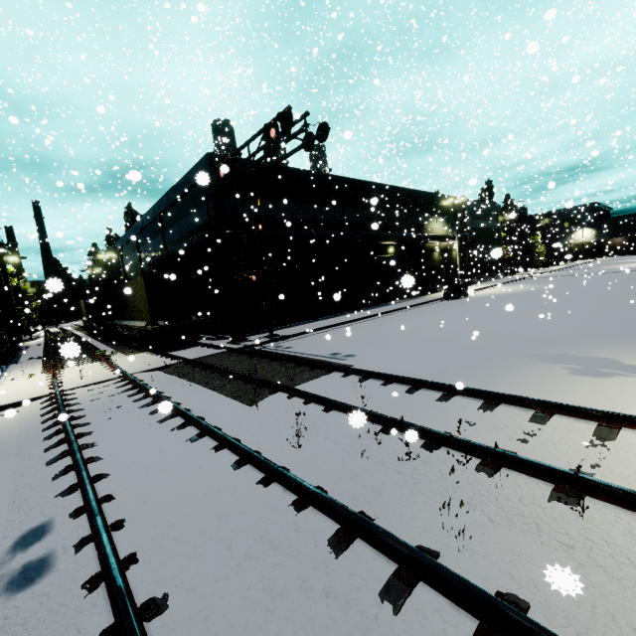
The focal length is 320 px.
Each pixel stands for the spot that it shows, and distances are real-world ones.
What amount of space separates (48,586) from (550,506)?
217 inches

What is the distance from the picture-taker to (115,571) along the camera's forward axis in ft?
10.3

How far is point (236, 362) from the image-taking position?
1302 centimetres

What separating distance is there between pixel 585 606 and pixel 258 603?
2696mm

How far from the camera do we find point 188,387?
34.1 feet

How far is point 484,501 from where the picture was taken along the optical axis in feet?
12.6

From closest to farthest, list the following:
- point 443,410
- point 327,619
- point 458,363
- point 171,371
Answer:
point 327,619 < point 443,410 < point 458,363 < point 171,371

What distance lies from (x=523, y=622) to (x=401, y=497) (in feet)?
6.02

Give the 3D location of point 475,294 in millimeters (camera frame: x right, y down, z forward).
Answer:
(15208, -2255, 30703)

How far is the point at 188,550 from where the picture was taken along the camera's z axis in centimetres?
357

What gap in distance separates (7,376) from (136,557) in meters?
19.1

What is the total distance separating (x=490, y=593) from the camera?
2.49 m

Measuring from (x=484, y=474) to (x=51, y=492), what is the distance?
6.65 m

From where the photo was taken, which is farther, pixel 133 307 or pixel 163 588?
pixel 133 307

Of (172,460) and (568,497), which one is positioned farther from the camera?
(172,460)

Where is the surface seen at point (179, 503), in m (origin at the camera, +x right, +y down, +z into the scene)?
(-1.94, 2.59, 4.45)

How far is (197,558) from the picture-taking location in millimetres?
3428

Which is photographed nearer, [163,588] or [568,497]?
[163,588]

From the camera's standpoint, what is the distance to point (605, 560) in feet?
9.55

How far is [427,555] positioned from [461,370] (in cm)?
702

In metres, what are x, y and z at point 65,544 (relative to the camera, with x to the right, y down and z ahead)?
(-3.11, 2.78, 3.91)

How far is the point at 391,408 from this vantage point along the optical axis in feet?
22.3

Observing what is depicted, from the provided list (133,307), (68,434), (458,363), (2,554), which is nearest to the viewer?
(2,554)
